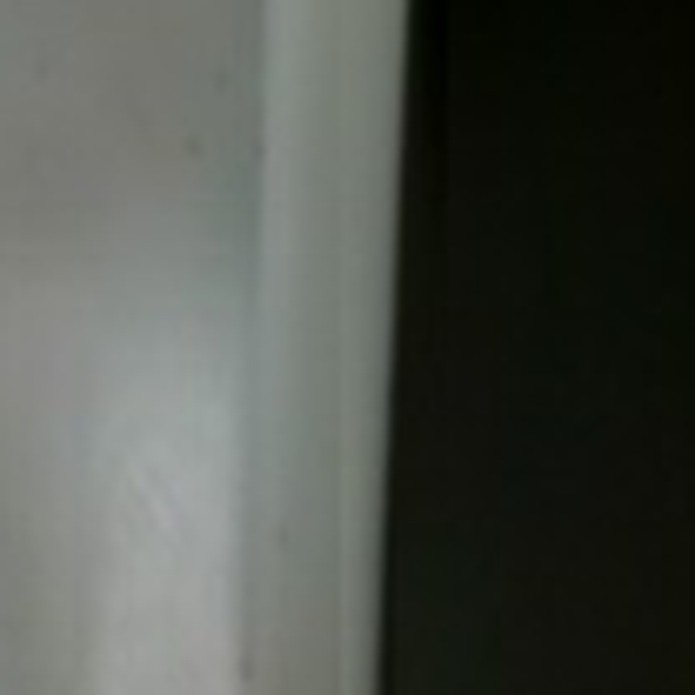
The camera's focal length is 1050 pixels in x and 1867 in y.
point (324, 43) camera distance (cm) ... 9
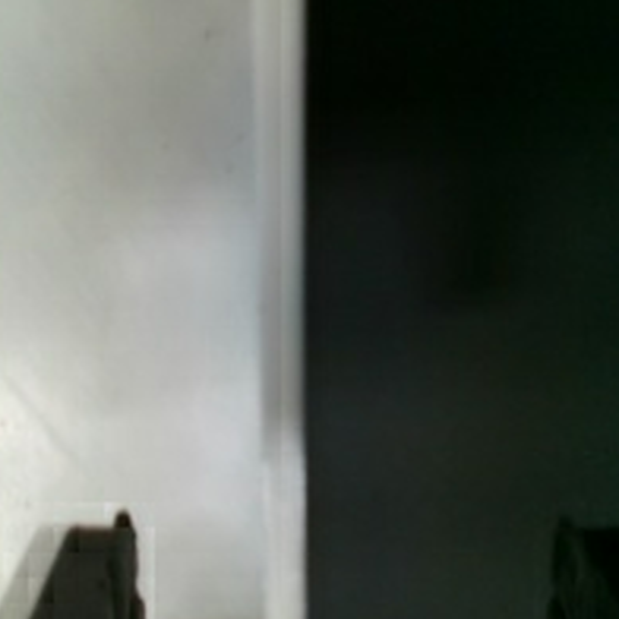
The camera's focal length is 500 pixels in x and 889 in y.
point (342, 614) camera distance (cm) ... 12
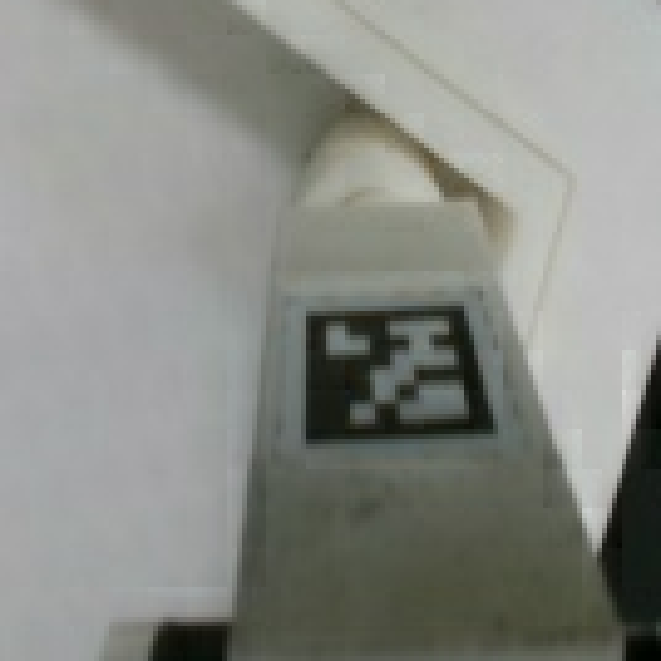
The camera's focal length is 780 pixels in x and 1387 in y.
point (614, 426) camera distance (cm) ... 13
